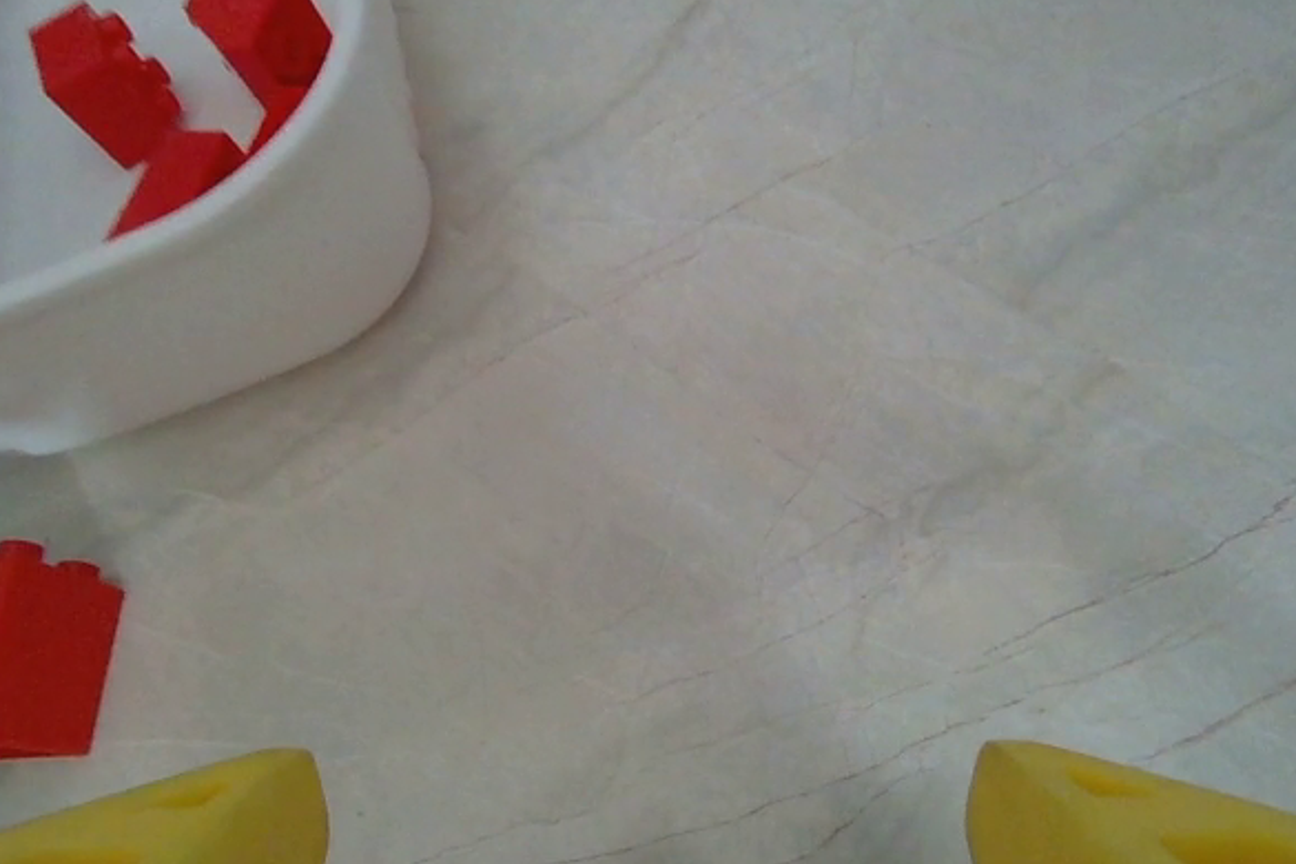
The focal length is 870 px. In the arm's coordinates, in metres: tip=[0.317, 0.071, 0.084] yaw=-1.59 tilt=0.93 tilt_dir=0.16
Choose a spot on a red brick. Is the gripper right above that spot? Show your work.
Red brick: at (21, 648)
Where the gripper would land: (738, 828)
Gap right in the picture ≈ -0.145 m
Gap up in the picture ≈ 0.035 m
Picture right, in the arm's axes = (cos(yaw), sin(yaw)) = (cos(-1.59), sin(-1.59)) = (-0.019, -1.000)
Picture up, in the arm's axes = (-sin(yaw), cos(yaw)) = (1.000, -0.019)
Move = gap right × picture right + gap up × picture up = -0.145 × (-0.019, -1.000) + 0.035 × (1.000, -0.019) = (0.038, 0.144) m
Goal = tip + move = (0.317, 0.071) + (0.038, 0.144) = (0.355, 0.215) m
Distance to move = √(0.038² + 0.144²) = 0.149 m
Lined up (within 0.02 m)? 0.149 ≥ 0.02, so no
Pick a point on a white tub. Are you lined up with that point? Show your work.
White tub: at (266, 262)
Where the gripper would land: (738, 828)
Gap right in the picture ≈ -0.084 m
Gap up in the picture ≈ 0.105 m
Picture right, in the arm's axes = (cos(yaw), sin(yaw)) = (cos(-1.59), sin(-1.59)) = (-0.019, -1.000)
Picture up, in the arm's axes = (-sin(yaw), cos(yaw)) = (1.000, -0.019)
Move = gap right × picture right + gap up × picture up = -0.084 × (-0.019, -1.000) + 0.105 × (1.000, -0.019) = (0.107, 0.082) m
Goal = tip + move = (0.317, 0.071) + (0.107, 0.082) = (0.424, 0.153) m
Distance to move = √(0.107² + 0.082²) = 0.135 m
Lined up (within 0.02 m)? 0.135 ≥ 0.02, so no
